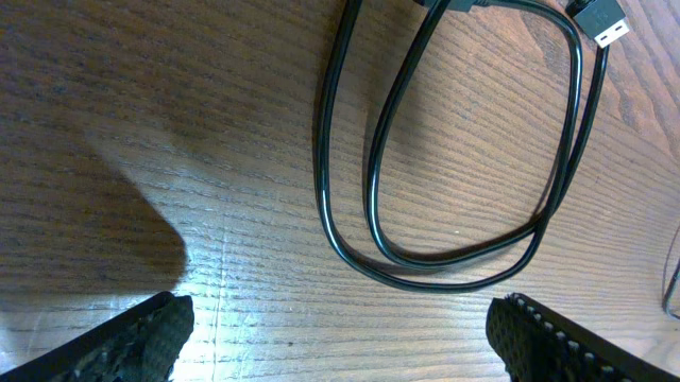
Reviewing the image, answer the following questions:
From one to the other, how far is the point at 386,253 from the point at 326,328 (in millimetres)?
39

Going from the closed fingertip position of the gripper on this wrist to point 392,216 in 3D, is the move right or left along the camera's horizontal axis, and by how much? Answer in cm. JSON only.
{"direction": "right", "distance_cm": 2.1}

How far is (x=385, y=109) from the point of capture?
120 millimetres

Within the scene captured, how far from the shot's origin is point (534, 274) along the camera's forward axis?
0.209 meters

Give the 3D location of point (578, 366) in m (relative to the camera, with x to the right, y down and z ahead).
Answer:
(0.047, 0.035, 0.068)

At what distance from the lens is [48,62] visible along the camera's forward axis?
0.076m

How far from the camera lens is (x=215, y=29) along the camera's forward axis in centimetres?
8.9

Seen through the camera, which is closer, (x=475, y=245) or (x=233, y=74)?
(x=233, y=74)

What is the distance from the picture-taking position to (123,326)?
74 millimetres

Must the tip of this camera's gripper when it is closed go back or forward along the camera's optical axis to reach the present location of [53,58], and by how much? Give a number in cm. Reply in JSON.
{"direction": "back", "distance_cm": 1.9}

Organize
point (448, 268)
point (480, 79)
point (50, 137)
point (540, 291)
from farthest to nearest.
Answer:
point (540, 291)
point (448, 268)
point (480, 79)
point (50, 137)

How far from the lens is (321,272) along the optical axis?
0.130 metres

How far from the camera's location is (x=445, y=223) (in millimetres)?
155

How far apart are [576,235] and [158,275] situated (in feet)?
0.773

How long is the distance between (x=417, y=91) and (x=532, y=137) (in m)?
0.078

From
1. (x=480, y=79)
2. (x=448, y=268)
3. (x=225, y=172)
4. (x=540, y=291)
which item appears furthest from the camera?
(x=540, y=291)

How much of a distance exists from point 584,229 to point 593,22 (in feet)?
0.426

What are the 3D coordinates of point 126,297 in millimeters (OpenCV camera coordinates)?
(-62, 31, 99)

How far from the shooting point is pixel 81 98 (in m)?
0.080

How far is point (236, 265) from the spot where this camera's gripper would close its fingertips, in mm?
39

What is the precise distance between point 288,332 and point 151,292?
0.172 ft

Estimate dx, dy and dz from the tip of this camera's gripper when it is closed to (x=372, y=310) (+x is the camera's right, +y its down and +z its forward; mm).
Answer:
(14, 18, 54)

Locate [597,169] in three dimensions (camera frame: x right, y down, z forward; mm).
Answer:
(155, -13, 207)

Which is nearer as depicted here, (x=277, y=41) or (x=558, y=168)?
(x=277, y=41)

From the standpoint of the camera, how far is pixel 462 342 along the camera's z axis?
19.3 centimetres

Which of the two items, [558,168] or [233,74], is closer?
[233,74]

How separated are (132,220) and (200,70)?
0.045m
